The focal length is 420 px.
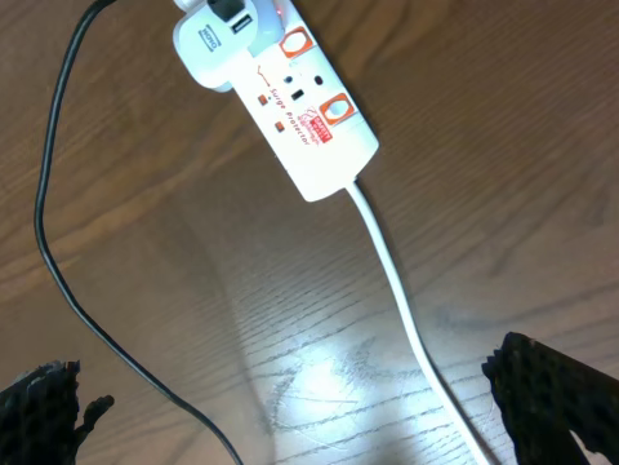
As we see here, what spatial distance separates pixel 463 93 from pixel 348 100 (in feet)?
0.269

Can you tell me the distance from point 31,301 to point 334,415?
0.961 feet

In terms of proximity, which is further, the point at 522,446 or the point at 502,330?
the point at 502,330

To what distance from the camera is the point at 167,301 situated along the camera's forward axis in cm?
35.2

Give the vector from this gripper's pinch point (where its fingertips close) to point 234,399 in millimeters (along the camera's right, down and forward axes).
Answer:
(-57, 112, 268)

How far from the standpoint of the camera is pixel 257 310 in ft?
1.136

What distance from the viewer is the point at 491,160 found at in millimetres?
311

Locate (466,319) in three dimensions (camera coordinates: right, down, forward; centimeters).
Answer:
(11.8, 6.6, 33.2)

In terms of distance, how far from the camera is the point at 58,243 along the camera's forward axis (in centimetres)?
35.2

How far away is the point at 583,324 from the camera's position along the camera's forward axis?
0.325m

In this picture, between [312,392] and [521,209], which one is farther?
[312,392]

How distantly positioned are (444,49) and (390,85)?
0.043 metres

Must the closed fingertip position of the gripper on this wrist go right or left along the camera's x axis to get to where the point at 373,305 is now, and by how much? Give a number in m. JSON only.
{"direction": "right", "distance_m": 0.059}

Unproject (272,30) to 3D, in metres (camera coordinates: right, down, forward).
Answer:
(-0.024, -0.127, 0.261)

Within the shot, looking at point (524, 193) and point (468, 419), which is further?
point (468, 419)

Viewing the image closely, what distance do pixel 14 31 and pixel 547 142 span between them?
0.424m

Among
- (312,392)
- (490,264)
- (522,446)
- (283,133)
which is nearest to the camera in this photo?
(522,446)

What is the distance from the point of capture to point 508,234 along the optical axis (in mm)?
319

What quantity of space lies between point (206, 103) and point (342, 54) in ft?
0.357

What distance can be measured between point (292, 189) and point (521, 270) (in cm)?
18.0

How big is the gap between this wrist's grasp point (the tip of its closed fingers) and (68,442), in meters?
0.046

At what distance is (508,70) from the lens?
30.1 centimetres

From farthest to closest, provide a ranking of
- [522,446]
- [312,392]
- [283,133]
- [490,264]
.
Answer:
[312,392], [490,264], [283,133], [522,446]

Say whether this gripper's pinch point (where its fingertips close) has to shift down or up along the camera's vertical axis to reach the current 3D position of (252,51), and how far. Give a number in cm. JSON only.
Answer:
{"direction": "up", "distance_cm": 14.9}

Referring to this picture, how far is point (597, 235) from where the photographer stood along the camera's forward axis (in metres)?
0.314

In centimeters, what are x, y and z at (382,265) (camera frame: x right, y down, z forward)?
(5.5, 2.5, 33.1)

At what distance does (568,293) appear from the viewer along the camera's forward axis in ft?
1.056
